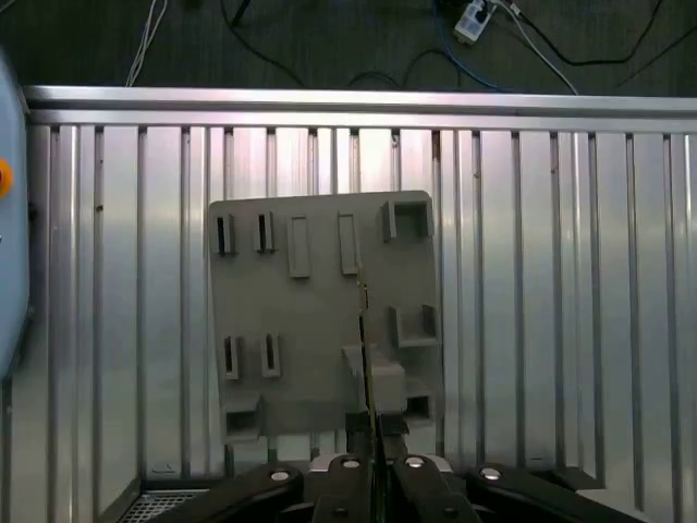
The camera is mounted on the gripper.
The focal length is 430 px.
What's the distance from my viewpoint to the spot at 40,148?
around 39.4 centimeters
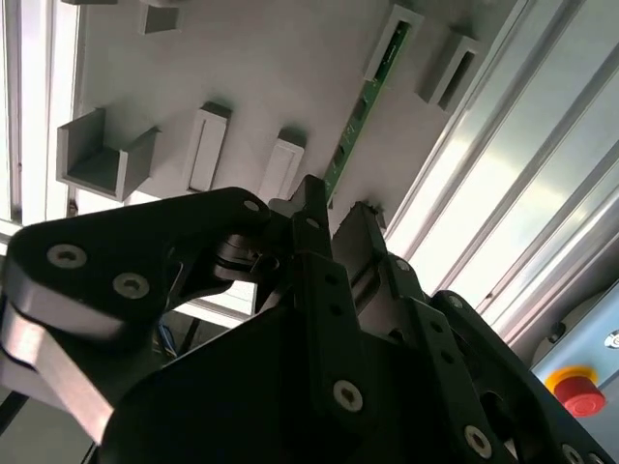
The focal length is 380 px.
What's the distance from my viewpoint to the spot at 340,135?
around 22.9 centimeters
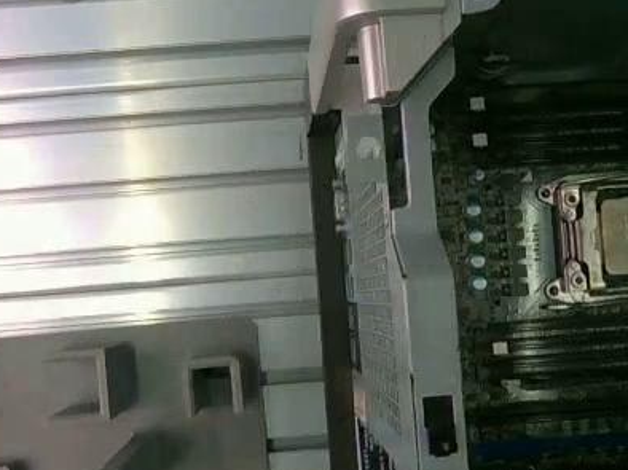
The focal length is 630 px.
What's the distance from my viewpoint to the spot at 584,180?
around 36.9 centimeters
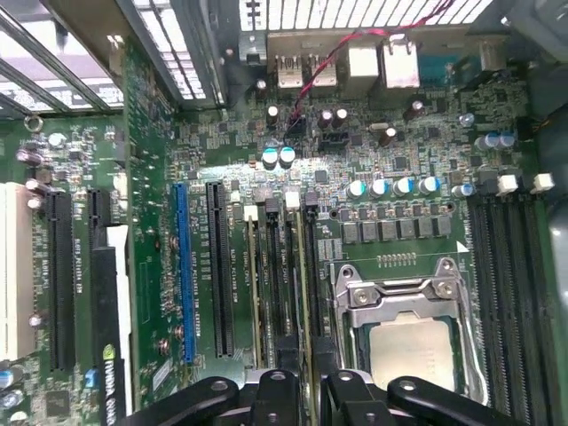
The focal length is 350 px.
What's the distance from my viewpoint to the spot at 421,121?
around 20.1 centimeters
